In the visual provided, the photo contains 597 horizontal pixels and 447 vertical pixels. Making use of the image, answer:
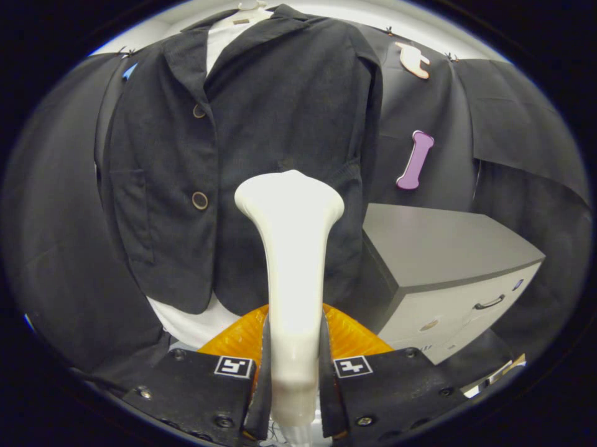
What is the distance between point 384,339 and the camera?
0.240m

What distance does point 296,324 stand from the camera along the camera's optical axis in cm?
10.2

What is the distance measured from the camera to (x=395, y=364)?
5.4cm

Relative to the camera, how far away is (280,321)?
0.104 metres

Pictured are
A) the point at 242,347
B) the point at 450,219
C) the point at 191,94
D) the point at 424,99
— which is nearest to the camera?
the point at 242,347

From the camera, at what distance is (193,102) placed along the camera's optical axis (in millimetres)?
169

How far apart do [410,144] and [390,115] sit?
0.163 metres

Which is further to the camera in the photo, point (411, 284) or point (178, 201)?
point (178, 201)

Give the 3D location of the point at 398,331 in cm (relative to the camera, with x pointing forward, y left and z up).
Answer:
(23.0, -15.1, -18.5)

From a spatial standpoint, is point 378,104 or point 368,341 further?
point 378,104

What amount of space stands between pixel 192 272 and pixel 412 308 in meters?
0.291

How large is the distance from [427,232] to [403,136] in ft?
1.903

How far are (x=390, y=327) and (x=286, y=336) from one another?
0.207 metres

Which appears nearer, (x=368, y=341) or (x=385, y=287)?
(x=368, y=341)

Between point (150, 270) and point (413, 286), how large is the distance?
35.6 centimetres

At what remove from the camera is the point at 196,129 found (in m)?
0.185

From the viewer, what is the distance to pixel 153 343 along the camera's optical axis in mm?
832

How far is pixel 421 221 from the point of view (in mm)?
366

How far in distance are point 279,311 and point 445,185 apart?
0.980 meters

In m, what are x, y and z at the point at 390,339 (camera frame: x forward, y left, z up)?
(0.243, -0.148, -0.215)

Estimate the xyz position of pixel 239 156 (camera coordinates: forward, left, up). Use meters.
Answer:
(0.202, 0.064, 0.085)

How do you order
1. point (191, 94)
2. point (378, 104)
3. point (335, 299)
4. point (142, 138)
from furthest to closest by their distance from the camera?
point (335, 299)
point (378, 104)
point (142, 138)
point (191, 94)

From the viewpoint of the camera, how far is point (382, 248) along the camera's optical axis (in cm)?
25.6
